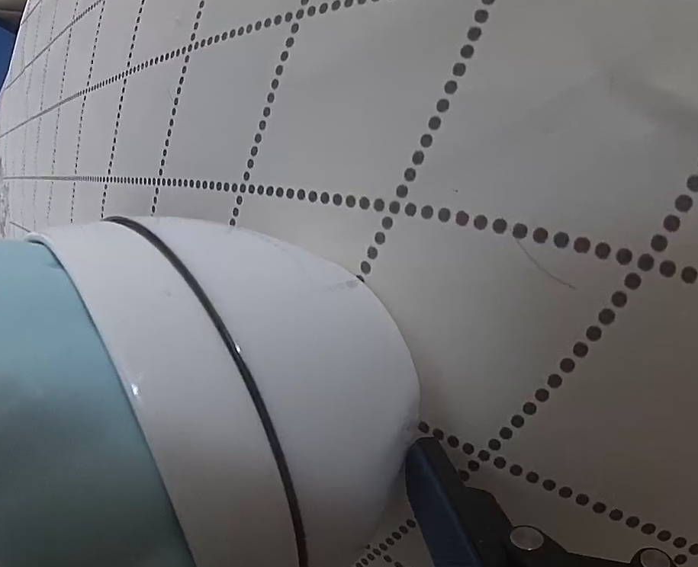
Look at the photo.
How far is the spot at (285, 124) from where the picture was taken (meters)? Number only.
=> 0.136
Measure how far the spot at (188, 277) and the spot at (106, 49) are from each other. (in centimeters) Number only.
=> 21.3
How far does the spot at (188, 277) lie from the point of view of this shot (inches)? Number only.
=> 3.1
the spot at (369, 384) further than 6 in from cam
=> No.
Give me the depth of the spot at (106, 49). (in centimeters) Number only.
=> 21.2
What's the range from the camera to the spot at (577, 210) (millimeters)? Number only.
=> 87
